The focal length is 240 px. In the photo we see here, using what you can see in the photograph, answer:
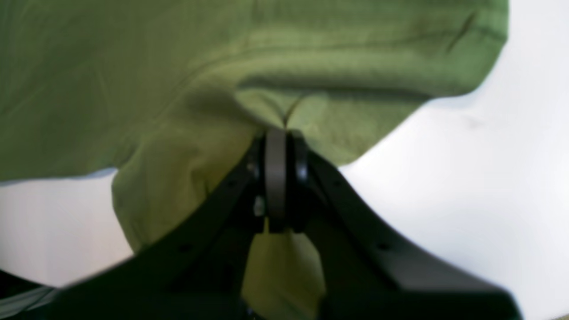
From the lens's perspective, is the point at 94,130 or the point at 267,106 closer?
the point at 267,106

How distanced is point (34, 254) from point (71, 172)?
0.12 metres

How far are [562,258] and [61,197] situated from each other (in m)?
0.33

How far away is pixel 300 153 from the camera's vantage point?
0.09 meters

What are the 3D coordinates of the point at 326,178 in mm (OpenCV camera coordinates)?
(15, 7, 87)

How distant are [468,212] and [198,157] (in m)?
0.14

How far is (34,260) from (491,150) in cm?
37.2

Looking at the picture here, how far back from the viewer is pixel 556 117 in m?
0.09

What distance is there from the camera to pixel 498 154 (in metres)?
0.10

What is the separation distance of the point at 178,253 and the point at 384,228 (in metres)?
0.05

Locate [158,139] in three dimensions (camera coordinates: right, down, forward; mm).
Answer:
(-78, -13, 150)

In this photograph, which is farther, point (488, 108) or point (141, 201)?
point (141, 201)

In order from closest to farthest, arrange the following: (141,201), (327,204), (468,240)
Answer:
1. (327,204)
2. (468,240)
3. (141,201)

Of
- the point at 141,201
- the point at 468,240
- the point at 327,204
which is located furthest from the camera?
the point at 141,201

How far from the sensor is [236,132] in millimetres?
137

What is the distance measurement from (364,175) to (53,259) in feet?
0.93

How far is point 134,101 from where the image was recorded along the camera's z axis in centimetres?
16.2

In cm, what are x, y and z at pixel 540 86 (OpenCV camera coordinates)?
(10.1, -2.9, 9.4)

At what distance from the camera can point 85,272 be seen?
8.00 inches

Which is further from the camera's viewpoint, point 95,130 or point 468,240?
point 95,130

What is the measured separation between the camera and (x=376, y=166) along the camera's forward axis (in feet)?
0.39

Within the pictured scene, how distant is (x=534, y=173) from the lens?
0.10 meters

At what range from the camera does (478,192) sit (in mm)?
104
